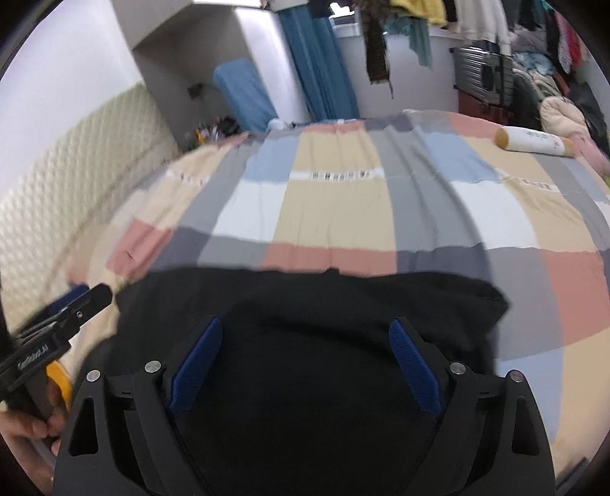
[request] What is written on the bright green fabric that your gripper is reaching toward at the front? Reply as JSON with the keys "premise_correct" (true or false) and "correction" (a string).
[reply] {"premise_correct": false, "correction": "The fabric at the front is black, not bright green, and no writing can be seen on it."}
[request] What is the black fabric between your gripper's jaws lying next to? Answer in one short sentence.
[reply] It is next to the bed with the checked, multicoloured cover.
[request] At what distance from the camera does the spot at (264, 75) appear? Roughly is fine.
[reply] Depth: 1.04m.
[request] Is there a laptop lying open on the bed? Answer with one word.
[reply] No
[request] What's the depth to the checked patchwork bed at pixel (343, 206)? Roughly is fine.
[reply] I'd estimate 0.42m.
